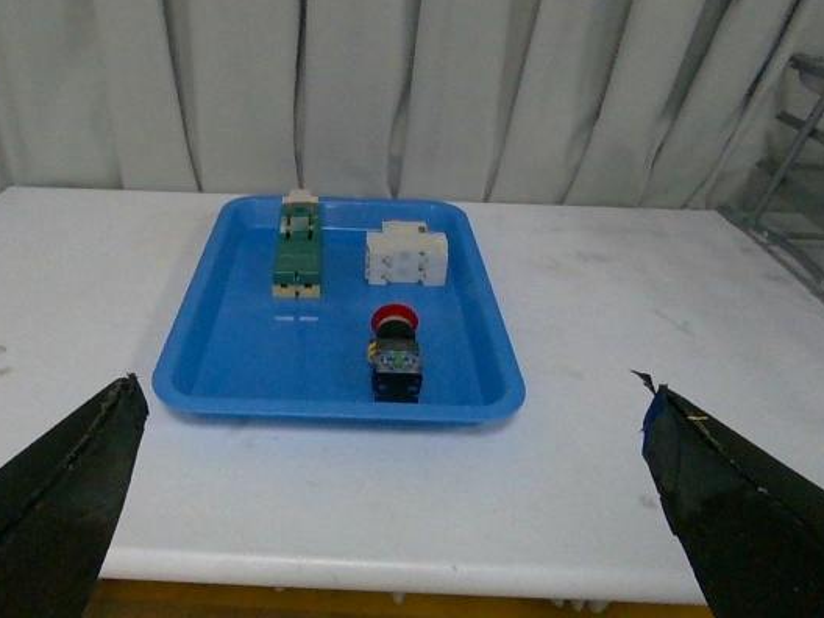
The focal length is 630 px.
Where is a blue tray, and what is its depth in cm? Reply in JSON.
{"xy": [248, 353], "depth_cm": 50.7}
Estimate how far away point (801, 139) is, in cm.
63.2
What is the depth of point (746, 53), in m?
0.619
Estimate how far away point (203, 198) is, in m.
0.745
